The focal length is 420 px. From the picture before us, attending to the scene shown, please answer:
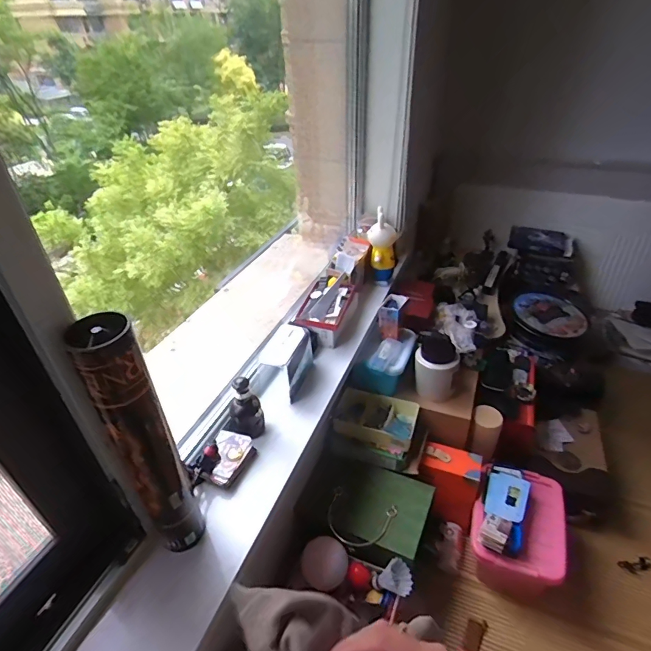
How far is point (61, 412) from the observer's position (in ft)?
1.606

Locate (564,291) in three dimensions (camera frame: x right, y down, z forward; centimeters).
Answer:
(91.4, -12.9, 161.1)

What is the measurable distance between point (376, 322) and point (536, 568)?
0.641m

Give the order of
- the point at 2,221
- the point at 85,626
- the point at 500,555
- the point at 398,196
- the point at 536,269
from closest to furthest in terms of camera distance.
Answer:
1. the point at 2,221
2. the point at 85,626
3. the point at 500,555
4. the point at 398,196
5. the point at 536,269

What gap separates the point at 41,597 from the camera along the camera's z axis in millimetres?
561

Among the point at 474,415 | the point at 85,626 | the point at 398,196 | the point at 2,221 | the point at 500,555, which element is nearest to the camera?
the point at 2,221

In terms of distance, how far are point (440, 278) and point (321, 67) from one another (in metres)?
0.786

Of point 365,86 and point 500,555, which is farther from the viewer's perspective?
point 365,86

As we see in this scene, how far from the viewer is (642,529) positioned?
106.9cm

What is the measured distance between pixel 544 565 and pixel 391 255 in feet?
2.654

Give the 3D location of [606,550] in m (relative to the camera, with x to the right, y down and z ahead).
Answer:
(0.698, 0.558, 1.044)

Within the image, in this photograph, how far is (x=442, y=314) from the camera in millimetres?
1179

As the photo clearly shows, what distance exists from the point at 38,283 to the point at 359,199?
3.366 feet

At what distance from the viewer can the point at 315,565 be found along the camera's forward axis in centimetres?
84.5

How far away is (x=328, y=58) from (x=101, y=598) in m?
1.267

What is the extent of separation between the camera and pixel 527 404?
1113 mm

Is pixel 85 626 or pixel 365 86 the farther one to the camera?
pixel 365 86

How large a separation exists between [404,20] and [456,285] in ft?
2.646

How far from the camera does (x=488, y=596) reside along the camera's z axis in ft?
3.204

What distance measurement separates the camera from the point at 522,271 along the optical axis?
1.621 m

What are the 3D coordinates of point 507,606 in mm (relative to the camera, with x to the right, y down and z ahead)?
(418, 645, 965)

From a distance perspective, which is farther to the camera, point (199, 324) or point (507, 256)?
point (507, 256)

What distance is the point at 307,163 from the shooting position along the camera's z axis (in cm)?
133.7
